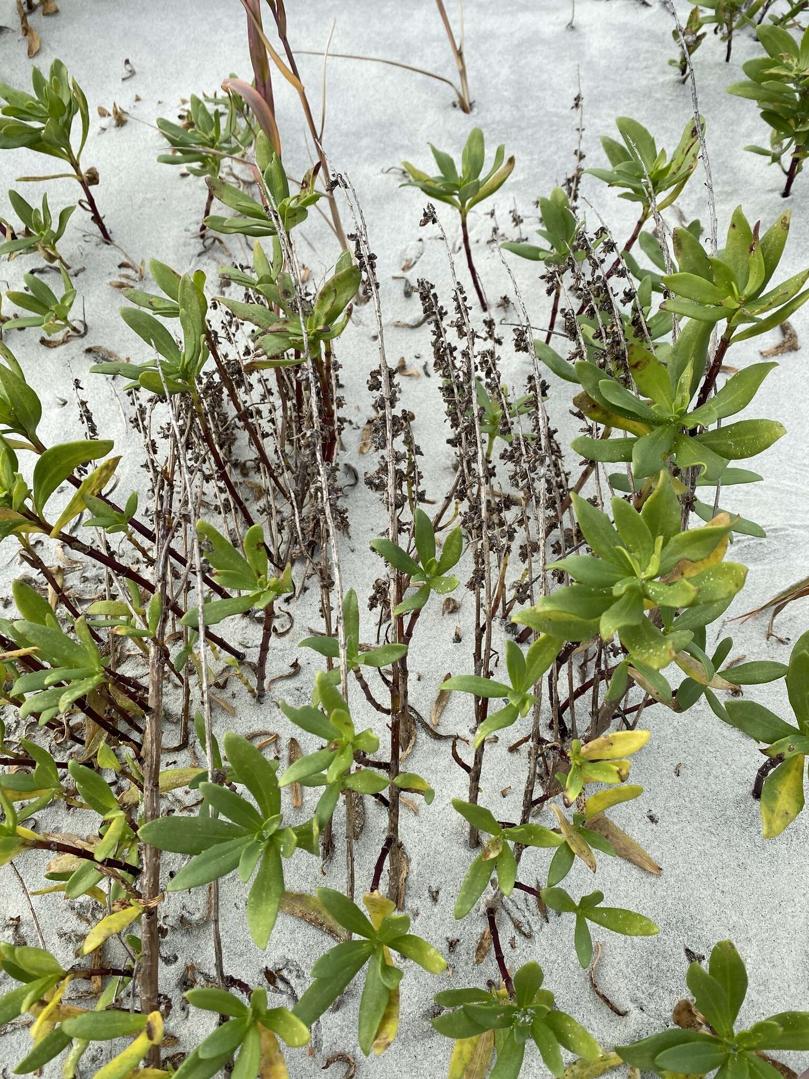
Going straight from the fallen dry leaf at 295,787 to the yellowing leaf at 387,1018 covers 17.1 centimetres.
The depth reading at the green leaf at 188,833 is 53.9 centimetres.
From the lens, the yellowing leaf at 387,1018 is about 54.4 centimetres away.
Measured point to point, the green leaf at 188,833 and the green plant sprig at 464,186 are 48.7 centimetres apart.
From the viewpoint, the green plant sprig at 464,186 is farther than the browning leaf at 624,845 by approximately 23.2 centimetres.
